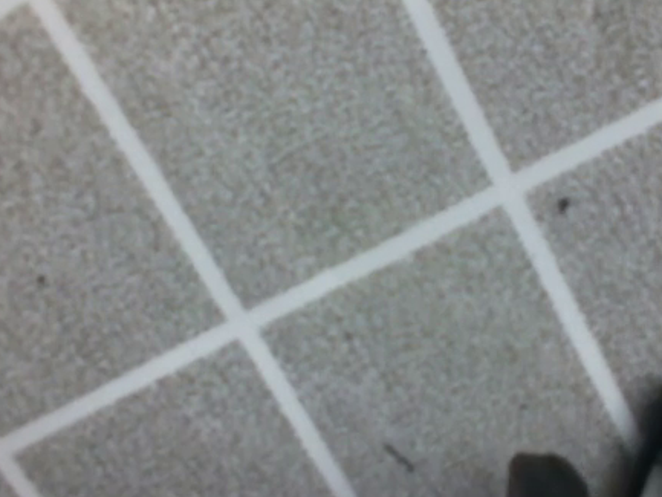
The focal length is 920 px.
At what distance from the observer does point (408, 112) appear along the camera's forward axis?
0.155 metres

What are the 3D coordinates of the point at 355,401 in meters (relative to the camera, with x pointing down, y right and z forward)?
(0.028, 0.004, 0.165)

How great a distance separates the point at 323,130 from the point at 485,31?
1.22 inches

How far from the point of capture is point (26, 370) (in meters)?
0.167

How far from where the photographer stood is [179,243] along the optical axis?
0.528 feet

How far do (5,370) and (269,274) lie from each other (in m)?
0.051

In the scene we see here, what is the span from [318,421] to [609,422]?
5.2cm

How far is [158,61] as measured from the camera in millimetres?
156

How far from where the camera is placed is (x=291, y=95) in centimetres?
15.6

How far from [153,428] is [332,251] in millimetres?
47

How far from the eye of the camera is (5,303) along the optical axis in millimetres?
165

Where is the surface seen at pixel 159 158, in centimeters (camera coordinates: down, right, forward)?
(-1.5, -2.9, 15.9)

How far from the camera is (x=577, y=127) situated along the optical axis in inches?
6.06

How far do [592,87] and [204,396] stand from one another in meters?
0.086

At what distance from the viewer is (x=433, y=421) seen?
165 millimetres

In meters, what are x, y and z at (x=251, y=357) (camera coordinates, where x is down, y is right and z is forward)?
(0.019, -0.014, 0.164)

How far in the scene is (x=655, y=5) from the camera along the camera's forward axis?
0.150 metres
